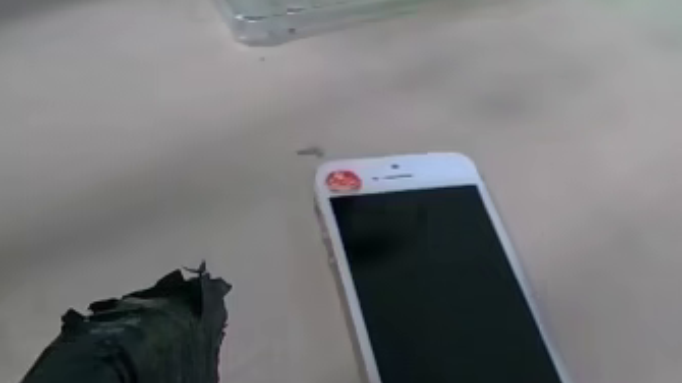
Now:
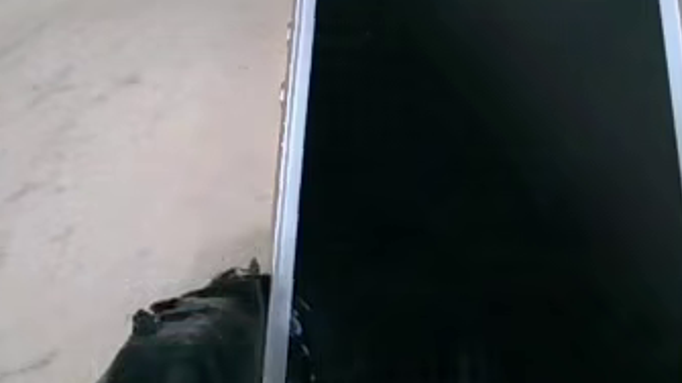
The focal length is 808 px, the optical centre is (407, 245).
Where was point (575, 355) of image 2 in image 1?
[456, 351]
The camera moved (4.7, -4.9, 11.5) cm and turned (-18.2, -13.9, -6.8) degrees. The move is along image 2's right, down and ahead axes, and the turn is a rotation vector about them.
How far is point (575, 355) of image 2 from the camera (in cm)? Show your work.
Match in image 1: (456, 351)
Lens distortion: small
Corrected for the turn = (456, 351) rotated by (18.2, 13.9, 6.8) degrees = (664, 108)
Parallax in y = 108 − 355 = -247 px
Pixels from centre = 108 − 245 = -137 px
Depth = (focal length × move down − pixels from centre × move ahead) / parallax = (808 × (-4.9) − (-137) × 11.5) / (-247) = (-3959.2 − (-1575.5)) / (-247) = -2383.7 / (-247) = 9.7 cm
